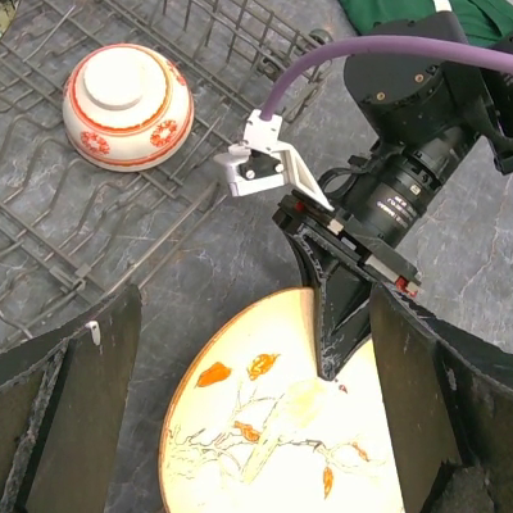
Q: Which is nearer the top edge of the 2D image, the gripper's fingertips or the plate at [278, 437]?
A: The gripper's fingertips.
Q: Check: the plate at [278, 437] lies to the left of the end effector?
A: no
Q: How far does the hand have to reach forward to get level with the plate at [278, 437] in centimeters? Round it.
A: Roughly 3 cm.
